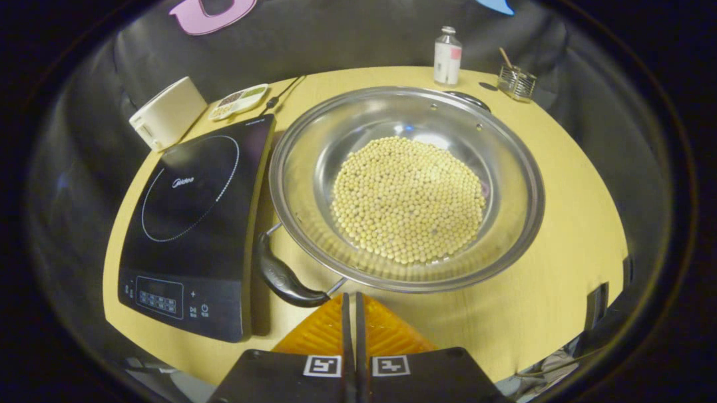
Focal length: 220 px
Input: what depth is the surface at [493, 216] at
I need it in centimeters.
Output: about 20.2 cm
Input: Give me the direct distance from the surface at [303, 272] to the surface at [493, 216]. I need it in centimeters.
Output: about 21.7 cm
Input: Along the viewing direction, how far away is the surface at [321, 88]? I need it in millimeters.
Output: about 458 mm
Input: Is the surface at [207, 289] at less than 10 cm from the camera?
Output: no
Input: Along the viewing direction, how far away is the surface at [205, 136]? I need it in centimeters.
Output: about 29.2 cm
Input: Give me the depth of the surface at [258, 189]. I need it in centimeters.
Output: about 22.5 cm
